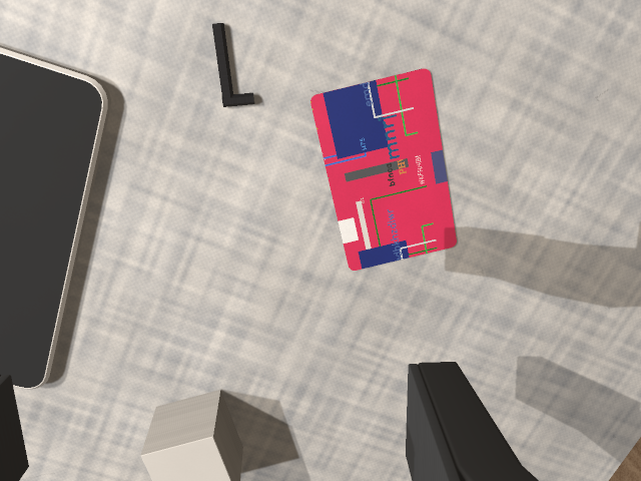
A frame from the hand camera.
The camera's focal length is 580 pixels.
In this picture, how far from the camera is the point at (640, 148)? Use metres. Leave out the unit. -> 0.271
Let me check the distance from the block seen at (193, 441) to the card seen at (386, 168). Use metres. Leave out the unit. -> 0.154
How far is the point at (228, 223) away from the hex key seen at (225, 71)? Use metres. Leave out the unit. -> 0.069
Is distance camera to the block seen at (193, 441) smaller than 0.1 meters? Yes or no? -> no
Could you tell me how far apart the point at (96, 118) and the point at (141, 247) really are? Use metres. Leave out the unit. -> 0.062
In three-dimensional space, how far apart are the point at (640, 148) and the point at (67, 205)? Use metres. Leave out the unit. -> 0.264
